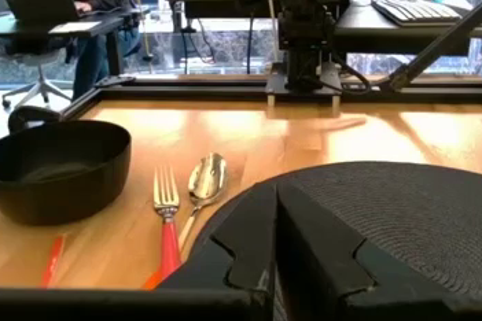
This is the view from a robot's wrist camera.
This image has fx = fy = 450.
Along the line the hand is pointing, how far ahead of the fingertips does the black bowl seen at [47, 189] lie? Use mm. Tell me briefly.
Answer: The black bowl seen at [47, 189]: 276 millimetres.
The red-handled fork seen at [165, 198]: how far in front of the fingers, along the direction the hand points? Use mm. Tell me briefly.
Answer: 329 millimetres forward.
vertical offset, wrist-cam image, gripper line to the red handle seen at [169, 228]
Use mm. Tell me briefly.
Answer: Target offset 180 millimetres down.
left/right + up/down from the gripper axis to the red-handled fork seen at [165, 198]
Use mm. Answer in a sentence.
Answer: Shift 77 millimetres left and 180 millimetres down.
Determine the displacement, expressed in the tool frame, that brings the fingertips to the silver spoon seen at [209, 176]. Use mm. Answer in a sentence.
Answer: You'd move 31 millimetres left, 166 millimetres down and 355 millimetres forward.
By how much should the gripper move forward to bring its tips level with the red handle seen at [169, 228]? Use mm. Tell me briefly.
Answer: About 270 millimetres along the axis.
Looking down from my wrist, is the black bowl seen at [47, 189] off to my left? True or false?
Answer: True
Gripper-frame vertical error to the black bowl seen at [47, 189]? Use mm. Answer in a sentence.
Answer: For the arm to point straight at the black bowl seen at [47, 189], its up/down shift in the gripper's frame is 143 millimetres down.
